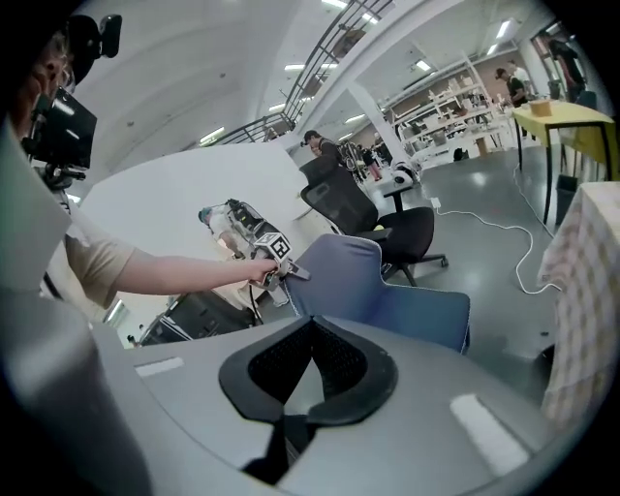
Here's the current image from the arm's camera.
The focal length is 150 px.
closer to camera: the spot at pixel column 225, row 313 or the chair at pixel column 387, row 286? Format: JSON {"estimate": "chair at pixel column 387, row 286"}
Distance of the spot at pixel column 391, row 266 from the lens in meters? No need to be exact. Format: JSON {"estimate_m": 1.1}
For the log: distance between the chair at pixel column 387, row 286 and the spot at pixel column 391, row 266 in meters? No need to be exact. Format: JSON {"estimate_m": 0.5}
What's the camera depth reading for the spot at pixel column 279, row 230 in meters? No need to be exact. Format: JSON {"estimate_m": 2.5}
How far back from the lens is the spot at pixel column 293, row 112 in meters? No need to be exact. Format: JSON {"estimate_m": 3.9}
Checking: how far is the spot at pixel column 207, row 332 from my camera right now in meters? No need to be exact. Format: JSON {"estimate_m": 1.3}
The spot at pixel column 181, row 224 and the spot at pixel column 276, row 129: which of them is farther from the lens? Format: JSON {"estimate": "spot at pixel column 276, row 129"}
